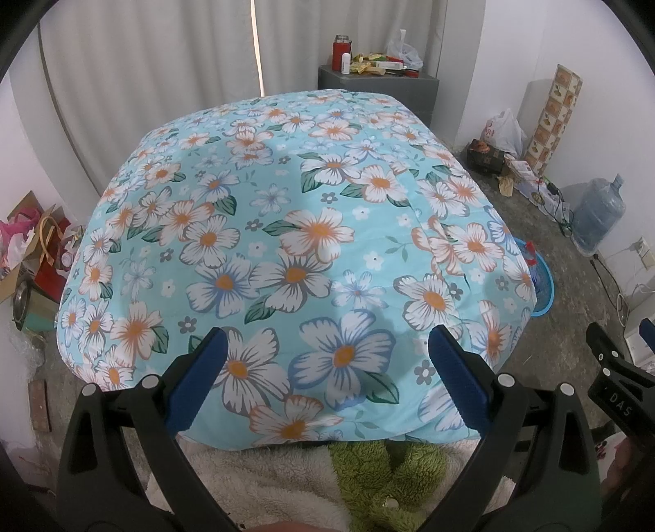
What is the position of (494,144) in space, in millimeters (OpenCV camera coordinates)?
(959, -677, 1110)

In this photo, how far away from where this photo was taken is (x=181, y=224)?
248mm

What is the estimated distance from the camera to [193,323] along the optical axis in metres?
0.184

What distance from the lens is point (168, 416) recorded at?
0.052 metres

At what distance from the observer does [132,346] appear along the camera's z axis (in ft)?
0.541

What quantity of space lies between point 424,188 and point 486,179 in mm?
1129

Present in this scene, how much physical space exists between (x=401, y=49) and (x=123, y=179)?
1354mm

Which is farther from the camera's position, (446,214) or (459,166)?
(459,166)

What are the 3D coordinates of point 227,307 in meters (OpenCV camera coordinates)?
(-0.084, 0.039, 0.195)

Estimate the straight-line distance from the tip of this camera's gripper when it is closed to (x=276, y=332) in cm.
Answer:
6.4

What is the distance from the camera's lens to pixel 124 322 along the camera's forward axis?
0.587ft

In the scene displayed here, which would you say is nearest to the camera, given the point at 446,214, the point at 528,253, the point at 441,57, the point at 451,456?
the point at 451,456

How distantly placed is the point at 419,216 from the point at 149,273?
0.293 meters

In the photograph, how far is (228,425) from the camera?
0.453 ft

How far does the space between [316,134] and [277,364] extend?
0.334 m

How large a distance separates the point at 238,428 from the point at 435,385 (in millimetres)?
144

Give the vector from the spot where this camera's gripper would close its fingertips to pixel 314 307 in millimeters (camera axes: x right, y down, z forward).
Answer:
(-11, 1, 63)

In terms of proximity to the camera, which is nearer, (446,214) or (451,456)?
(451,456)

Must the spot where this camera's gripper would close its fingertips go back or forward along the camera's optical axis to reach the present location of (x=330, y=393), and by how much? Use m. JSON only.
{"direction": "forward", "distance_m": 0.020}

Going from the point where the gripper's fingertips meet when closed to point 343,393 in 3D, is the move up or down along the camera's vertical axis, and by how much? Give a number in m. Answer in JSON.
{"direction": "down", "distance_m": 0.053}

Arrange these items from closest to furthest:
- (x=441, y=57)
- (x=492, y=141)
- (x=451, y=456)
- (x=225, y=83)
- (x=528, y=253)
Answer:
(x=451, y=456) → (x=528, y=253) → (x=225, y=83) → (x=441, y=57) → (x=492, y=141)

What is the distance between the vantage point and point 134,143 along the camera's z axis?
2.906ft

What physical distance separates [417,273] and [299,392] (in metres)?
0.141

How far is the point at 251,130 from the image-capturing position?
366 mm

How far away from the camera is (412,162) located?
1.079 feet

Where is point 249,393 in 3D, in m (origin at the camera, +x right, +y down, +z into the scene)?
(-0.054, 0.090, 0.148)

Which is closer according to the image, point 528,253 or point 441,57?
point 528,253
